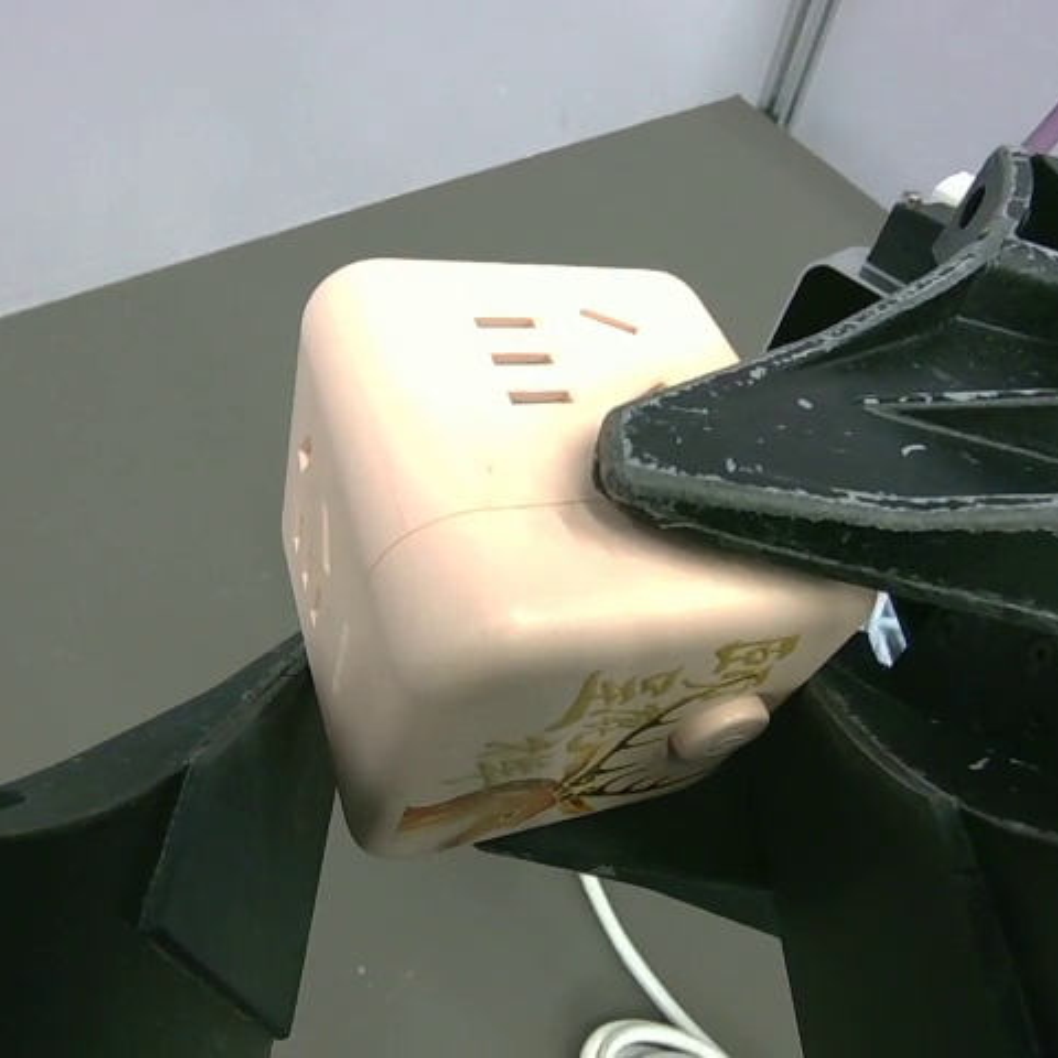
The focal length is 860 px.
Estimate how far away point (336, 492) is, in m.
0.09
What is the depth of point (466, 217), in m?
0.68
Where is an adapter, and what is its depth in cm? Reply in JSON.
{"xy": [534, 660], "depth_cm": 7.5}
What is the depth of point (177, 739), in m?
0.09
